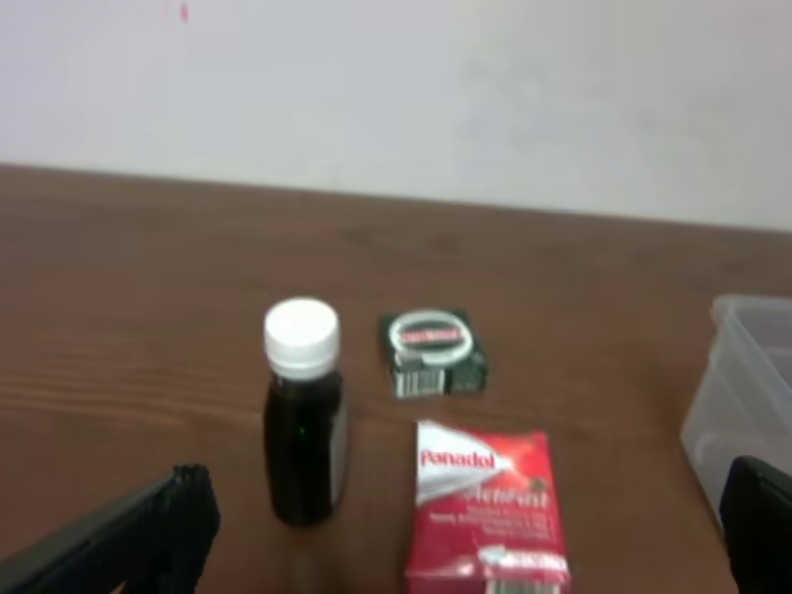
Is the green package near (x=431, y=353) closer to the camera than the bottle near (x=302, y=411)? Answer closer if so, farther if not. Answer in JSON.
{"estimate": "farther"}
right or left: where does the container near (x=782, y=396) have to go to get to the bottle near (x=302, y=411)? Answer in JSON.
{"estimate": "left"}
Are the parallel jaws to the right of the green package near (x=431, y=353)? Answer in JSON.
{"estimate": true}
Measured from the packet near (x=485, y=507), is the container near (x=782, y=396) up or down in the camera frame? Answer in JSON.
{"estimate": "up"}
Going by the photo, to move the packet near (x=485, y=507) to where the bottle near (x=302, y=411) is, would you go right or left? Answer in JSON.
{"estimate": "left"}
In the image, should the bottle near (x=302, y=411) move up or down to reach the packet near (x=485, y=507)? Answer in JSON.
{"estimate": "down"}
